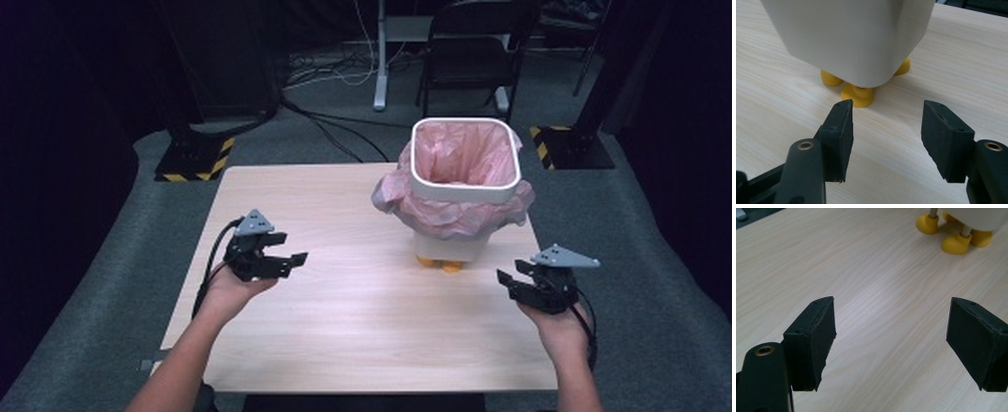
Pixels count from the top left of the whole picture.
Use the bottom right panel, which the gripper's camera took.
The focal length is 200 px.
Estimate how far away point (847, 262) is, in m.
0.335
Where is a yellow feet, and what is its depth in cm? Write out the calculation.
Pixel: (956, 242)
Edges: (941, 241), (968, 245)
Apparent size = √((968 - 941)² + (245 - 241)²) = 27 px
Real size ≈ 4.5 cm
Distance from the camera = focal length · real size / apparent size = 200 · 4.5 / 27 = 33.3 cm
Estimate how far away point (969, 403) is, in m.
0.218
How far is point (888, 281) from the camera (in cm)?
31.2
